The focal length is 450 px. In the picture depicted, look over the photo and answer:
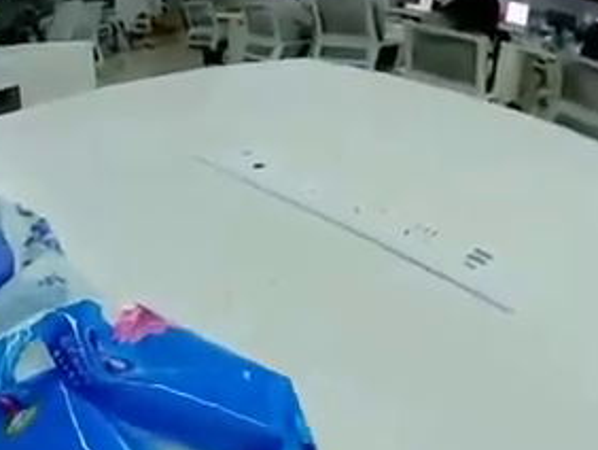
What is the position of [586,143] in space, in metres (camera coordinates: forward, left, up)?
(0.638, -0.481, 0.152)

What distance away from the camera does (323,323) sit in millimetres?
225

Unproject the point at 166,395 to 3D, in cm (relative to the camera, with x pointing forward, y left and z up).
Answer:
(12.9, 4.2, -5.3)

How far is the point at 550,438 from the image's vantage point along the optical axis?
16.2cm

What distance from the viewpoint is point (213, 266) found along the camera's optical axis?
26.3cm

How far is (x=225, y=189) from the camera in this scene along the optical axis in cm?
35.8

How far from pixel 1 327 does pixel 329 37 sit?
123.15 inches

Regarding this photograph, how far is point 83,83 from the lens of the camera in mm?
1956

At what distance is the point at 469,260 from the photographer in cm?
28.8

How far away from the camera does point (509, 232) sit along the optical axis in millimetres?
328

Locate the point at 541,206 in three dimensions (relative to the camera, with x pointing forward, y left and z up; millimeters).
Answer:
(381, -229, 23)

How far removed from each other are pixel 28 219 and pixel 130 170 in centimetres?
12.6

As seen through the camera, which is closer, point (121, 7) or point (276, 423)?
point (276, 423)

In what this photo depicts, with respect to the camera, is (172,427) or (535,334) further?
(535,334)

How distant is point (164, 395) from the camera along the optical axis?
5.08 inches

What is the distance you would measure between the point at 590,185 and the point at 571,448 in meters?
0.402

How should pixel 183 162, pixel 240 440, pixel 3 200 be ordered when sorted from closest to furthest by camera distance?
pixel 240 440 < pixel 3 200 < pixel 183 162

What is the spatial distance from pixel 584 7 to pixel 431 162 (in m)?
5.514

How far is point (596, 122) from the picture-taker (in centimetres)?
224.7

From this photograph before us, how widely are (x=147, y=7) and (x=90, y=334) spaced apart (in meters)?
5.851

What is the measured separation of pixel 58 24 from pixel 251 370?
3059 millimetres

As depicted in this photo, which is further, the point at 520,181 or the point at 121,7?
the point at 121,7

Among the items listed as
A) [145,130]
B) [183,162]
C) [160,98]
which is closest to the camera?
[183,162]
